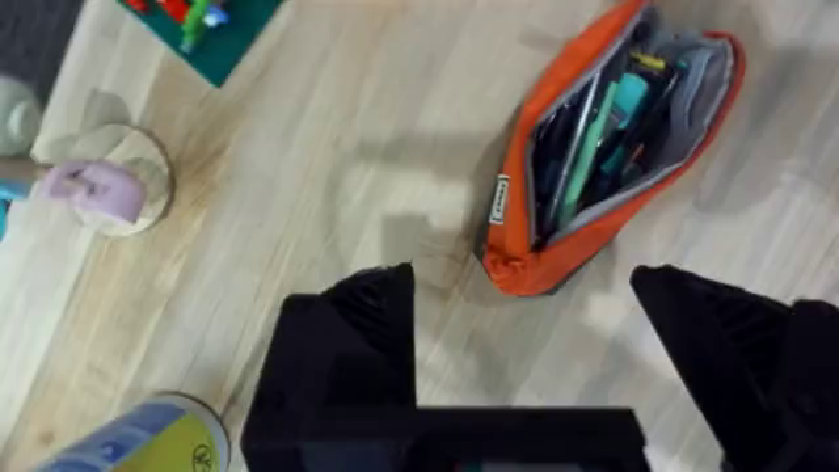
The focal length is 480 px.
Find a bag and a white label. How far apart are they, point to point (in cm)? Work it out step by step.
Bag: pixel (540, 240), depth ≈ 34.2 cm
White label: pixel (500, 202), depth ≈ 36.2 cm
Difference in the image plane ≈ 3.9 cm
Depth difference = 36.2 − 34.2 = 2.0 cm
Total distance = √(difference in the image plane² + depth difference²) = √(3.9² + 2.0²) = 4.4 cm
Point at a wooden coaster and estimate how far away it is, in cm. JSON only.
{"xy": [118, 144], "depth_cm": 42.5}
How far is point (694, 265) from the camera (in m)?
0.39
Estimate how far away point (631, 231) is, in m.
0.39
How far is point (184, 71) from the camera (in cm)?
42.1
